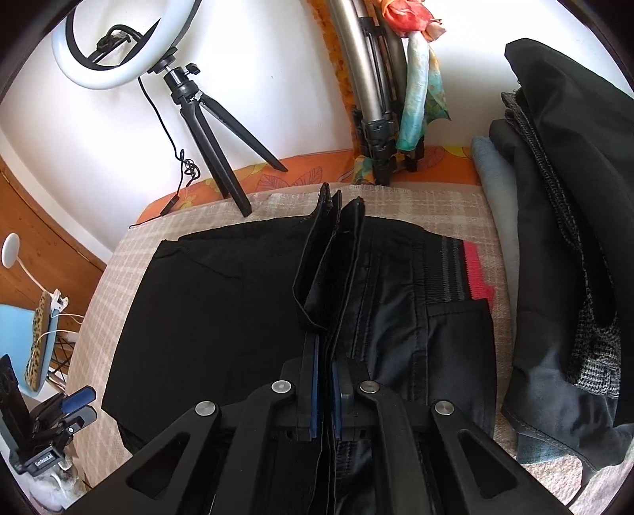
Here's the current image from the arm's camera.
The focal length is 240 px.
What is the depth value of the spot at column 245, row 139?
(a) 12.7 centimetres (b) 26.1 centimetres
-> (b)
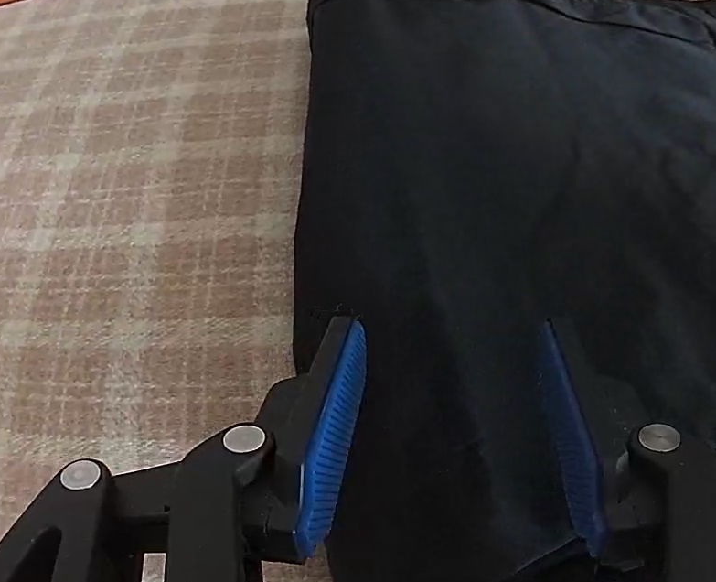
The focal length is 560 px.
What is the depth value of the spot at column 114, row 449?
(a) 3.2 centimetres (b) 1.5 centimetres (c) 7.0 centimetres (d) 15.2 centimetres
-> (d)
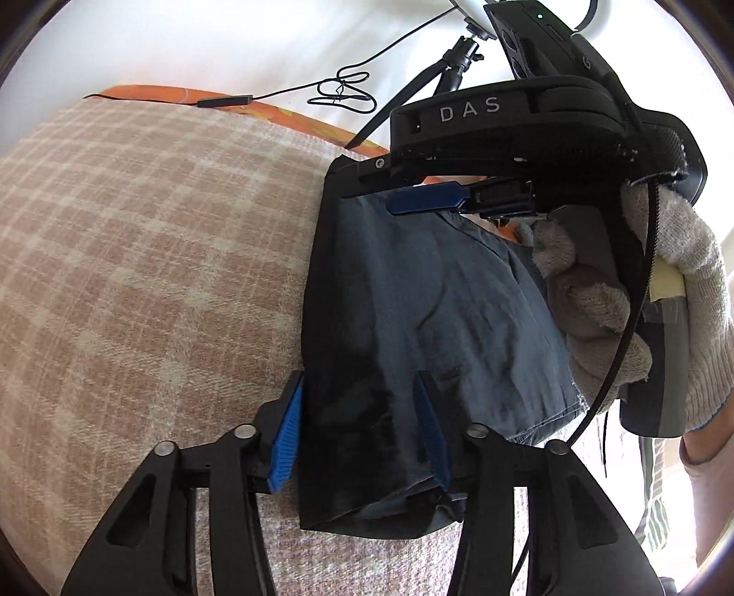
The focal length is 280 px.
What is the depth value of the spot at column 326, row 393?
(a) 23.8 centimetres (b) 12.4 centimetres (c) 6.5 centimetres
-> (b)
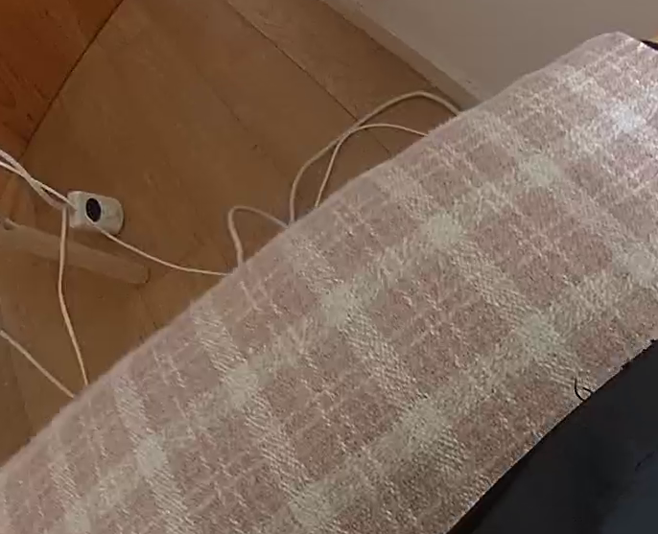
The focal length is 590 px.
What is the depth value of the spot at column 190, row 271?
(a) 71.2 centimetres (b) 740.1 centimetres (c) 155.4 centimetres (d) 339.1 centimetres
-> (a)
